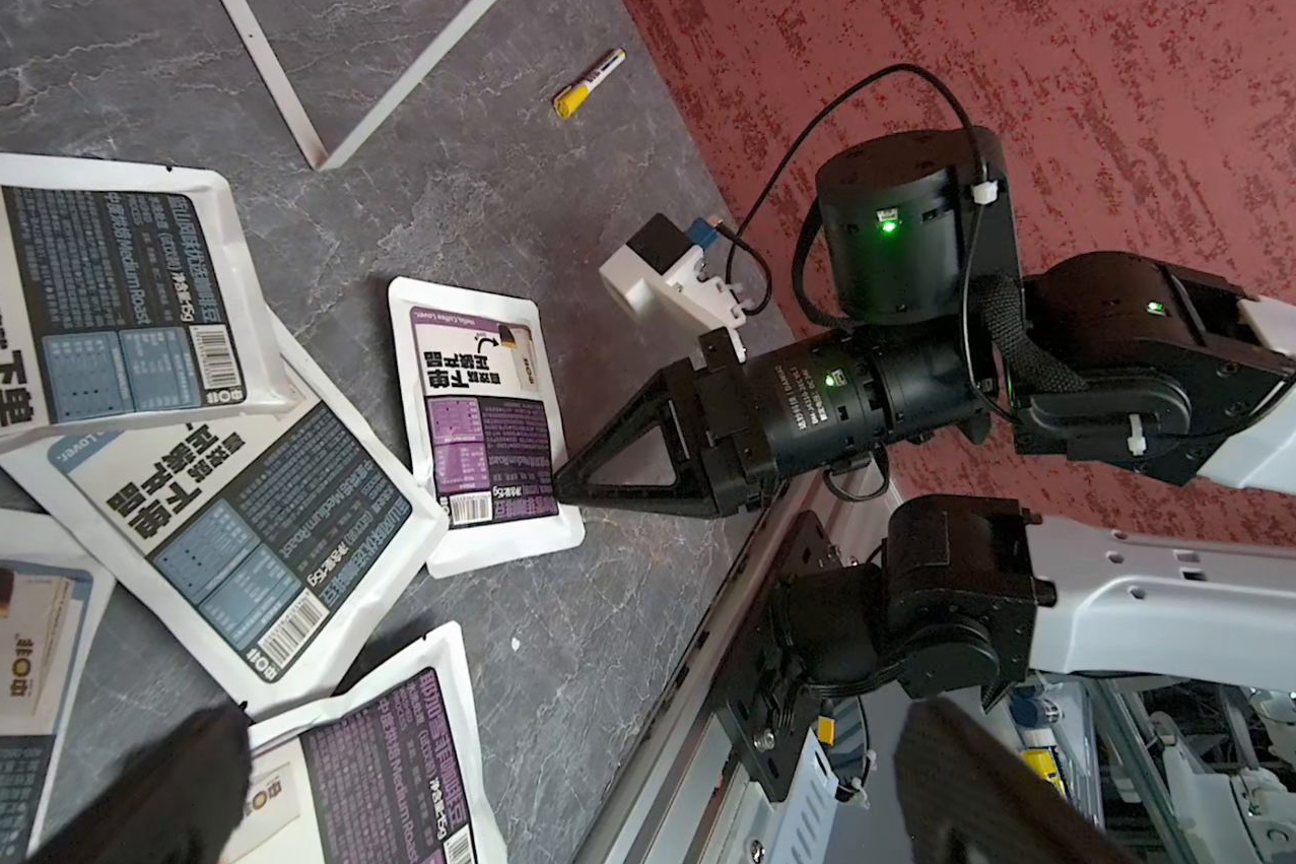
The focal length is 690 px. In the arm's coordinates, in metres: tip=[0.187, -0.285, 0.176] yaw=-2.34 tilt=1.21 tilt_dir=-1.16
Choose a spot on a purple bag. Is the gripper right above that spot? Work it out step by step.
Purple bag: at (386, 797)
Where the gripper would land: (164, 781)
Offset right in the picture ≈ 0.071 m
Offset up in the picture ≈ -0.003 m
Picture right, in the arm's axes = (cos(yaw), sin(yaw)) = (cos(-2.34), sin(-2.34)) = (-0.696, -0.718)
Picture up, in the arm's axes = (-sin(yaw), cos(yaw)) = (0.718, -0.696)
Move = offset right · picture right + offset up · picture up = 0.071 · (-0.696, -0.718) + (-0.003) · (0.718, -0.696) = (-0.052, -0.049) m
Goal = tip + move = (0.187, -0.285) + (-0.052, -0.049) = (0.135, -0.334) m
Length of the move = √((-0.052)² + (-0.049)²) = 0.071 m
Lined up (within 0.02 m)? 0.071 ≥ 0.02, so no
